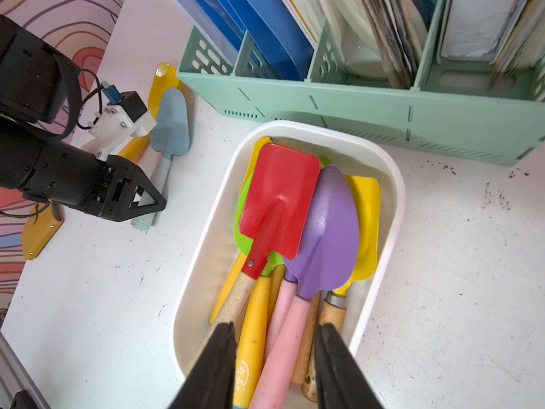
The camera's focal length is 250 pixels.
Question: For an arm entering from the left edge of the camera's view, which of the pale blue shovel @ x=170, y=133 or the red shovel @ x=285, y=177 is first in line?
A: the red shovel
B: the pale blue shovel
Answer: B

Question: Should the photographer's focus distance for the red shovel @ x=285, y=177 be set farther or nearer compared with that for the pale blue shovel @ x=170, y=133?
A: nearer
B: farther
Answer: A

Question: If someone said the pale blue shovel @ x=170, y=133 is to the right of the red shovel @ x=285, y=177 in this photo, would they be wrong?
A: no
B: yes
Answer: B

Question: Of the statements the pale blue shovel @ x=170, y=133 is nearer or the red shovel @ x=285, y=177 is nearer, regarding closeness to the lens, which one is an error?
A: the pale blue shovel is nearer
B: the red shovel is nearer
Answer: A

